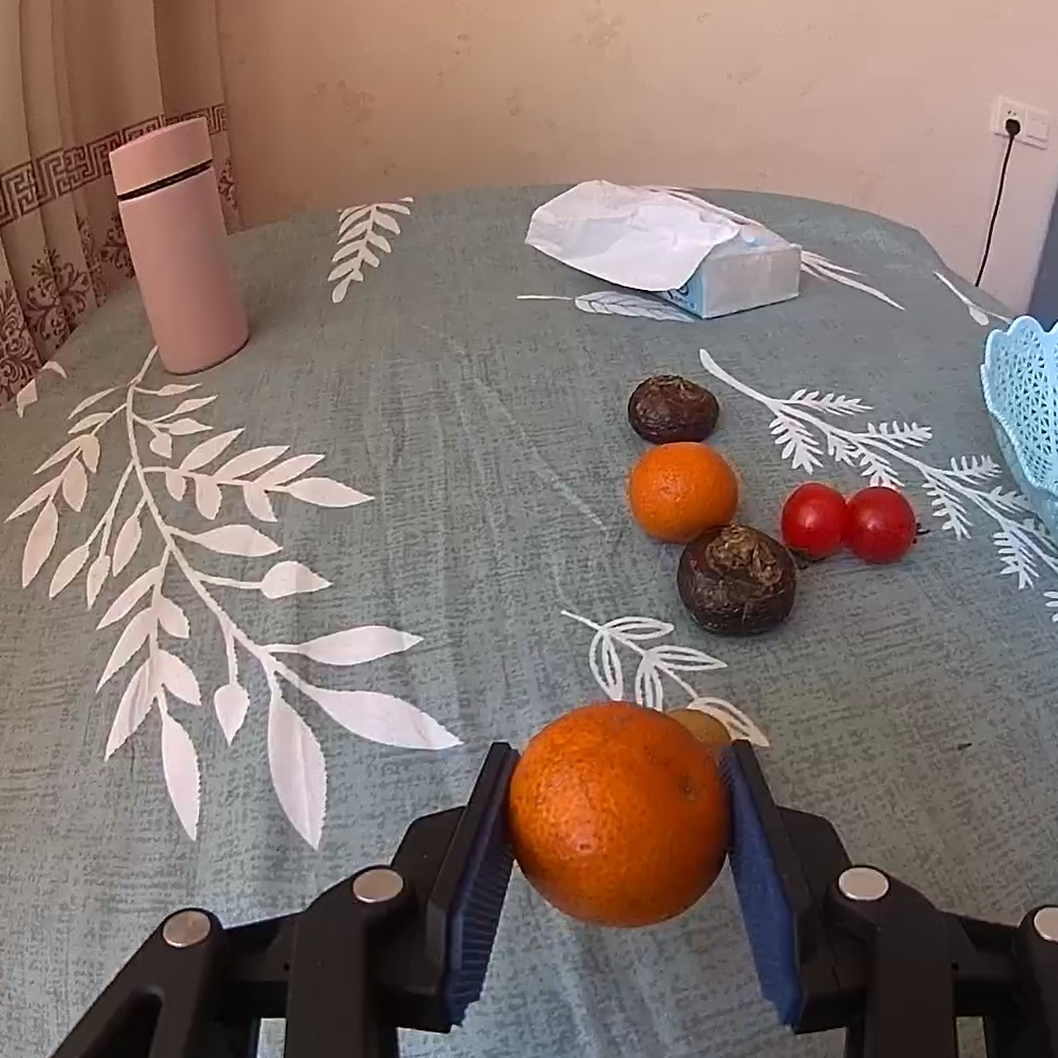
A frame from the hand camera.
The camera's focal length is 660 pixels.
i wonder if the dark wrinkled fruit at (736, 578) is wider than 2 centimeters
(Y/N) Y
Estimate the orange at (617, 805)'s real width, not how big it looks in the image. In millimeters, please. 35 millimeters
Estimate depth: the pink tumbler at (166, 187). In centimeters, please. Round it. 25 centimeters
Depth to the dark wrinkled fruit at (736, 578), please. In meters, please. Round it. 0.21 meters
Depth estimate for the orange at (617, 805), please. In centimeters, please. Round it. 9 centimeters
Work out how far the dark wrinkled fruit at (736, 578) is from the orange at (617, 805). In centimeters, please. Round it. 13 centimeters
